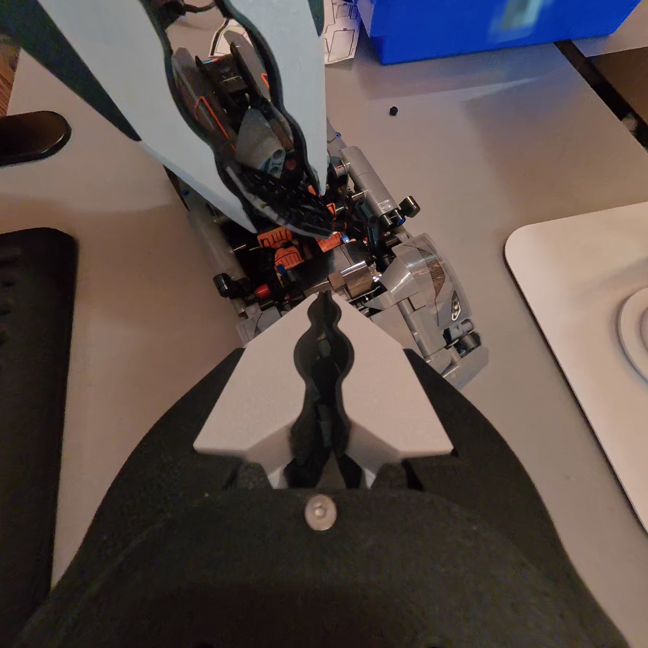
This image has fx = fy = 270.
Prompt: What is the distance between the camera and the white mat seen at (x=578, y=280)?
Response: 201 mm.

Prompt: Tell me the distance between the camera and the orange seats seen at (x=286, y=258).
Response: 162 mm.

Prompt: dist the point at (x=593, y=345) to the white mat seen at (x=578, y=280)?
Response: 50 mm.

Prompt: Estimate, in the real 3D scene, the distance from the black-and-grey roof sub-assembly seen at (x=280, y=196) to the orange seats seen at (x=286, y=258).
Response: 37 mm.

